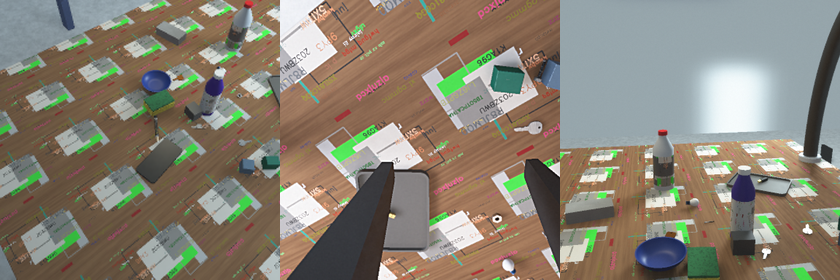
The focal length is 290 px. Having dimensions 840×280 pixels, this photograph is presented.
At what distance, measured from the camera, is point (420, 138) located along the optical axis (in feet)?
1.642

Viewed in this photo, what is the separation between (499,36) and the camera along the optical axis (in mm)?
417

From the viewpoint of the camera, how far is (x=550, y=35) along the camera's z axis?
0.411 meters

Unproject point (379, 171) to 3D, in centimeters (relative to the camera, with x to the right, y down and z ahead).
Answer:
(-1.9, 1.5, 13.7)

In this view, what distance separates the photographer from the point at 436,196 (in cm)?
55.4

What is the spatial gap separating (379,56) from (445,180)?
24.7 cm

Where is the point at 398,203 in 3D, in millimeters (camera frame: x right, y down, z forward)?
(-41, 123, 564)

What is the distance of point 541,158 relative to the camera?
503 mm

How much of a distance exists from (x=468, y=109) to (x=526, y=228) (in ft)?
0.952

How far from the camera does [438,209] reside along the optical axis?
0.569 metres

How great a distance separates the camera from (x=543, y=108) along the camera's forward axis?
461 millimetres

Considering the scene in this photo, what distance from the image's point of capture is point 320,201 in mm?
577

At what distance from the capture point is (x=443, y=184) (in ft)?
1.776

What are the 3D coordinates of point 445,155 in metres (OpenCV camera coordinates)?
(0.046, 0.027, 0.512)
